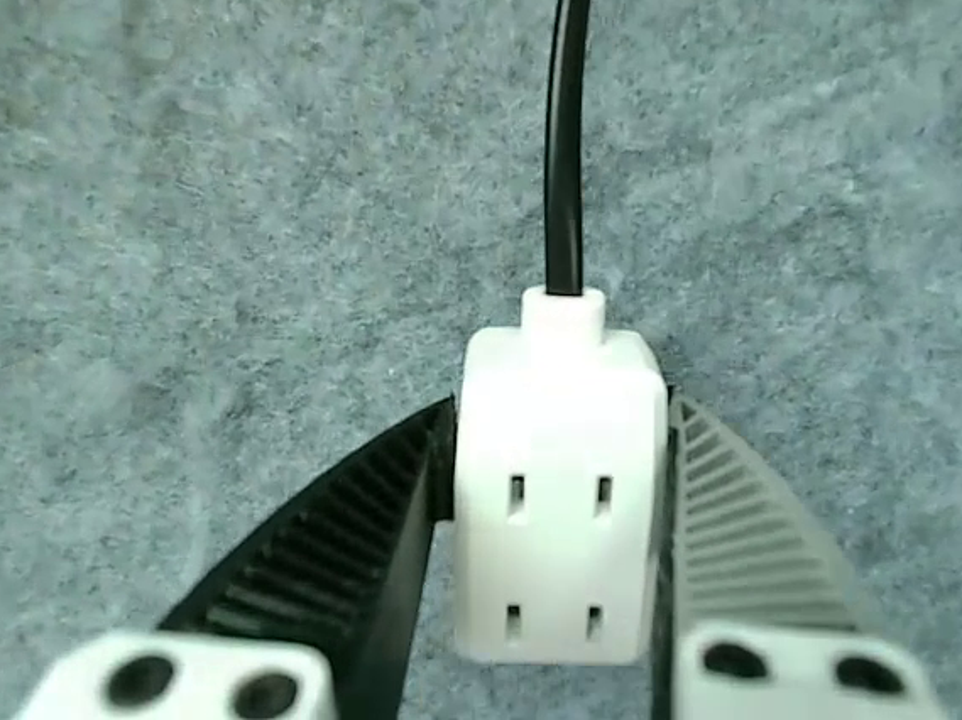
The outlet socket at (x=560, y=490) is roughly 0.030 meters across.
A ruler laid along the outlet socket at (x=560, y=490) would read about 0.056 meters.
